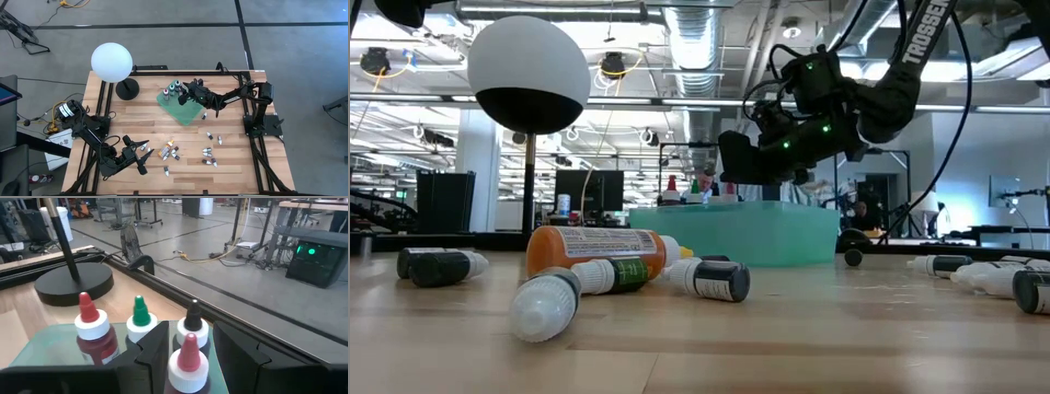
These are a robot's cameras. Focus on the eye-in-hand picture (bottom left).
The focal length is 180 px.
alignment offset from the tool axis to the cap seen at (189, 345) = 1mm left and 12mm down
distance camera to the cap seen at (189, 345) = 111mm
